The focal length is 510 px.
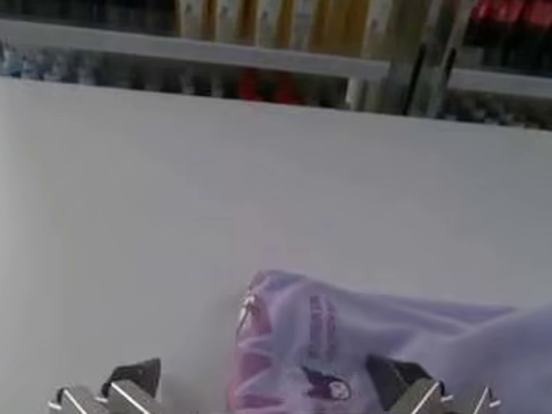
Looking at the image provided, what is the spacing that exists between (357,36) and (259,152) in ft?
2.265

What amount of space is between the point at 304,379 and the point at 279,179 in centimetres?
21.1

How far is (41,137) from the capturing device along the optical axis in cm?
41.4

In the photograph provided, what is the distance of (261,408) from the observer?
21.2cm

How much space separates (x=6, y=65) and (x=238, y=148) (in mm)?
983

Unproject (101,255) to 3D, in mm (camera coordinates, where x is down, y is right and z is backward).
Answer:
(29, -105, -298)

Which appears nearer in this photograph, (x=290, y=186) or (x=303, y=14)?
(x=290, y=186)

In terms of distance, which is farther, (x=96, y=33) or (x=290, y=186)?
(x=96, y=33)

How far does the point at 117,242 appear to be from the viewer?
31.1 centimetres

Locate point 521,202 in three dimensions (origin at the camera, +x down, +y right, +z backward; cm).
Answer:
(-0.3, 20.4, -44.5)

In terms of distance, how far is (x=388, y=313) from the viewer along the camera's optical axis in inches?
10.91

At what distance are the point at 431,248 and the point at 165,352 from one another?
20.5 cm

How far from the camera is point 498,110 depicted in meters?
1.318

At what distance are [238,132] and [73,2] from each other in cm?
67.1

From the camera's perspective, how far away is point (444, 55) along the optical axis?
0.960 m

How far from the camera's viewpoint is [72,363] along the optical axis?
22.6cm

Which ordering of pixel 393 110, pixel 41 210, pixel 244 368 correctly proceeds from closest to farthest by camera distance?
pixel 244 368 → pixel 41 210 → pixel 393 110

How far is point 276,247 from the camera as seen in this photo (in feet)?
1.093

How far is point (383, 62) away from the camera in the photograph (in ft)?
3.435

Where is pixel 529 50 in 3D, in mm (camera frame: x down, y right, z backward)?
(-316, 514, -1108)

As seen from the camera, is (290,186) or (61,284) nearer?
(61,284)

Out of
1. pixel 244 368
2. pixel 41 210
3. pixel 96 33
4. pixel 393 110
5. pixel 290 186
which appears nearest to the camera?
pixel 244 368

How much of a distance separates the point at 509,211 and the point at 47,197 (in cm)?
35.5
